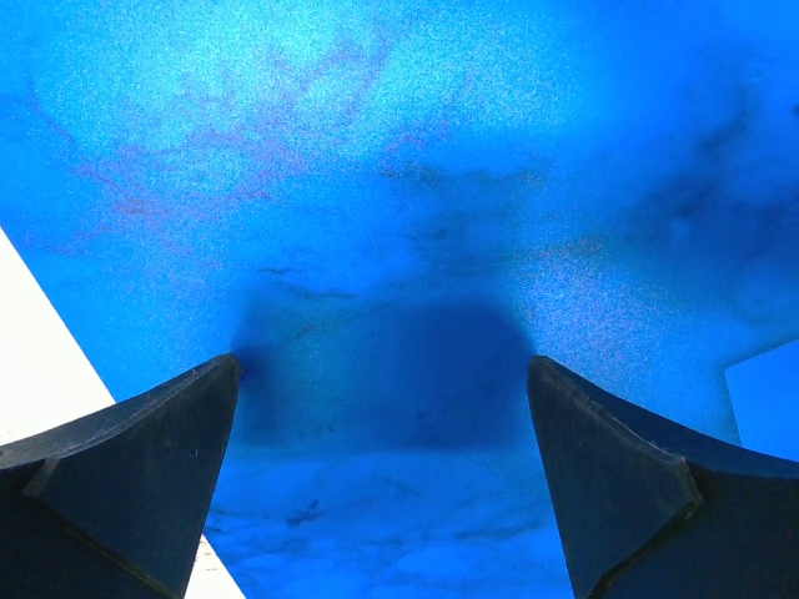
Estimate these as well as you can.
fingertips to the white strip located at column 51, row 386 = 10 cm
